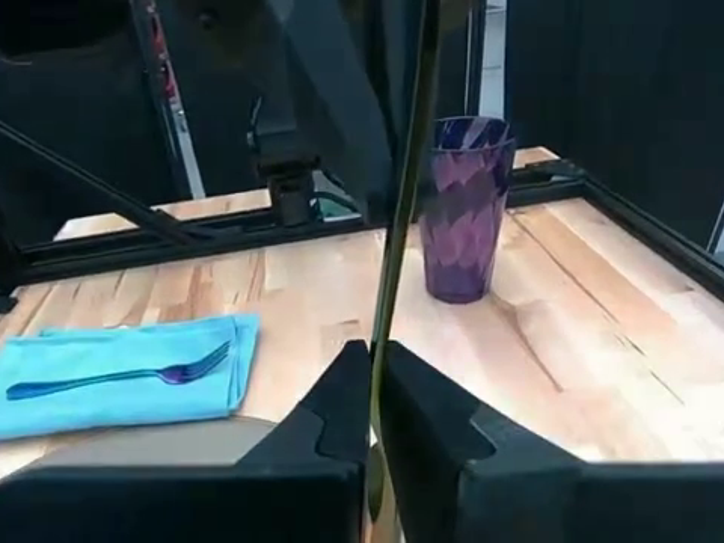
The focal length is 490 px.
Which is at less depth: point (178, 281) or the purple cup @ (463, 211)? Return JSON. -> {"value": "purple cup @ (463, 211)"}
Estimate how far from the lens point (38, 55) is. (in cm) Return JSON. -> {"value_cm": 12.9}
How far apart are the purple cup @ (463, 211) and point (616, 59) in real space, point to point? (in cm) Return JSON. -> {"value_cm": 133.0}
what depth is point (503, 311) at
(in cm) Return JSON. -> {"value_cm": 46.9}
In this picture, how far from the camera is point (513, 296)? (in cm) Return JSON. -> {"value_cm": 48.9}
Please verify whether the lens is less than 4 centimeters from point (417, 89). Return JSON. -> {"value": false}
